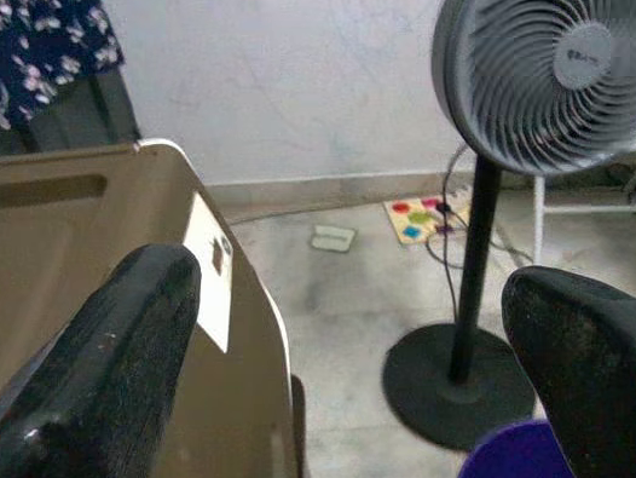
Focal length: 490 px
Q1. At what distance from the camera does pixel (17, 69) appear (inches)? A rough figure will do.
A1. The depth is 30 inches.

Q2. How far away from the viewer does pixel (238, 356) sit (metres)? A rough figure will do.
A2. Depth: 0.29 metres.

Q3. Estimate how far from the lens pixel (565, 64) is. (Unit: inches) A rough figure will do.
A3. Roughly 19 inches from the viewpoint.

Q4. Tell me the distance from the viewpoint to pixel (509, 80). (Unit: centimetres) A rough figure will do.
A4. 49 centimetres or so.

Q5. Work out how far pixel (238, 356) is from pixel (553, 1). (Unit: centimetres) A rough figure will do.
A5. Roughly 43 centimetres.

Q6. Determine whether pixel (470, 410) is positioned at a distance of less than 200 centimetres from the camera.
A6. Yes

